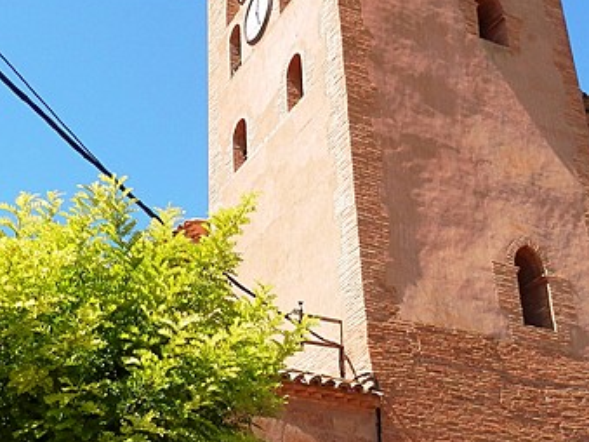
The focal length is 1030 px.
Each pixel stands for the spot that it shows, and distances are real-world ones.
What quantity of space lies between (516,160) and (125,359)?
35.3 feet

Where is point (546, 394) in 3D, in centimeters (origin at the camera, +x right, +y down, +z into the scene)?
(366, 251, 1476)

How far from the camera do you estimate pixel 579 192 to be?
56.4 feet

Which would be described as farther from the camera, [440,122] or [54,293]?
[440,122]

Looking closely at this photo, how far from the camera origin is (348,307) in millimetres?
14299

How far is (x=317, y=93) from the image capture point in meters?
16.7

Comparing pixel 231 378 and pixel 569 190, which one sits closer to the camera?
pixel 231 378

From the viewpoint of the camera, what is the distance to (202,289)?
8319 millimetres

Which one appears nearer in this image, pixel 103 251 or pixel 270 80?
pixel 103 251

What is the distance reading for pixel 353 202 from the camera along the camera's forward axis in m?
14.9

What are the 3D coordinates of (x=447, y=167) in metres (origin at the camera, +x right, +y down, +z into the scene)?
(2.39, -0.82, 16.08)

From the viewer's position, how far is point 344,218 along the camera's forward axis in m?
15.0

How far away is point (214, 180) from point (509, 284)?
6.88m

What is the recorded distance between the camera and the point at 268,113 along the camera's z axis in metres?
18.4

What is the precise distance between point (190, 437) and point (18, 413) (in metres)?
1.21

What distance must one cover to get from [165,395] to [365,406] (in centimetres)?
615

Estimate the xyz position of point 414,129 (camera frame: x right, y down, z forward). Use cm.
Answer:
(187, -142, 1613)

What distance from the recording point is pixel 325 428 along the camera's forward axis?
12684 millimetres

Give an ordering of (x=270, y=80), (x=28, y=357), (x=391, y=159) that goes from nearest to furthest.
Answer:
(x=28, y=357) < (x=391, y=159) < (x=270, y=80)

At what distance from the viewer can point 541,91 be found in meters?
18.0

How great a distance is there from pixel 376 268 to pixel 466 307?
1.56m

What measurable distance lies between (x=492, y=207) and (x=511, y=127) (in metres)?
1.75

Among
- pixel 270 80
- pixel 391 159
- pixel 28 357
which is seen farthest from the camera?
pixel 270 80
